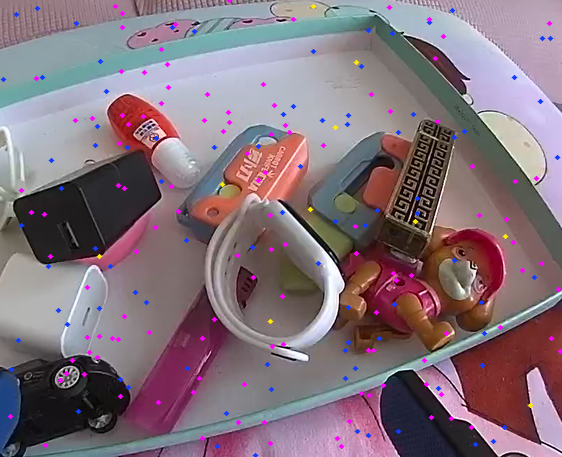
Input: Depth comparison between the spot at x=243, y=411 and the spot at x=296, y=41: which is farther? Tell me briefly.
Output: The spot at x=296, y=41 is further.
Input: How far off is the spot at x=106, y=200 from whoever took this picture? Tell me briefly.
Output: Roughly 15.4 cm.
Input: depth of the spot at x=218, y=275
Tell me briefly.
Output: The camera is 16.3 cm from the spot at x=218, y=275.
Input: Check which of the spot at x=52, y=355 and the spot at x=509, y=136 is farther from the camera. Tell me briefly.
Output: The spot at x=509, y=136.
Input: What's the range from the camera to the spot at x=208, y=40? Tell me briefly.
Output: Maybe 27.0 cm.
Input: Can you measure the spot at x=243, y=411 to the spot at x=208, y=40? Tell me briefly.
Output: I get 22.9 cm.
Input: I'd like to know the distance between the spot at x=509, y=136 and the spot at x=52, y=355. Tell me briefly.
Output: It's about 29.4 cm.
